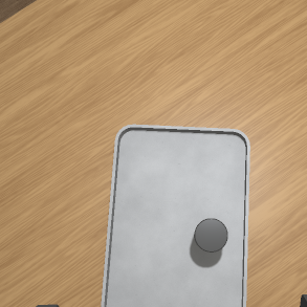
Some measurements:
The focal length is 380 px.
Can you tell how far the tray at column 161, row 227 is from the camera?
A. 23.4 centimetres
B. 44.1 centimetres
B.
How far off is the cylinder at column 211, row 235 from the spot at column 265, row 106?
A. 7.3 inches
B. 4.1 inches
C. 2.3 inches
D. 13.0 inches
A.
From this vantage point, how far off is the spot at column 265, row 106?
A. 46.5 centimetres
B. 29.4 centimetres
A.
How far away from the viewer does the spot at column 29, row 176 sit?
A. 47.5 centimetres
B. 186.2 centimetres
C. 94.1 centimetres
A.
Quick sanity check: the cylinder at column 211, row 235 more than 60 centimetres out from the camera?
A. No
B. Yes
A.
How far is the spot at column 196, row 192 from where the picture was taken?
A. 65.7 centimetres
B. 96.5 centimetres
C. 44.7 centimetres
C.
